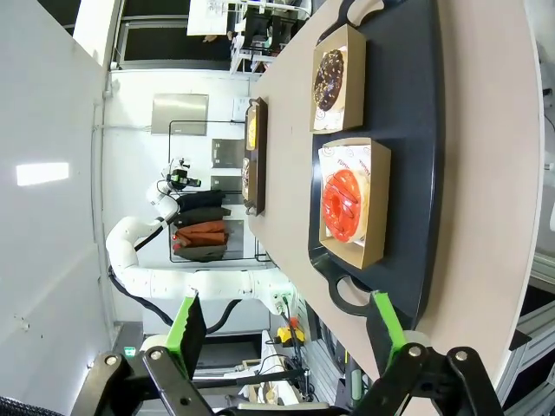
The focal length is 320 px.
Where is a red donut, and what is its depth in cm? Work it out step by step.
Location: (345, 190)
Endpoints: (341, 241), (346, 170)
Span in the image = sqrt((346 - 341)^2 + (241 - 170)^2) = 71 px
Physical span: about 8.9 cm
Depth = focal length * physical span / span in the image = 320 * 8.9 / 71 = 40.1 cm
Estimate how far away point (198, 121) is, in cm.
414.0
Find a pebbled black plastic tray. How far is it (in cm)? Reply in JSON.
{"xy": [403, 95], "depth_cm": 30.7}
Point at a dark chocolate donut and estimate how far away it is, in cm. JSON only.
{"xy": [328, 81], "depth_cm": 42.1}
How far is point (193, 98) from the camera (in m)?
4.076
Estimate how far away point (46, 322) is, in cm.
220.8
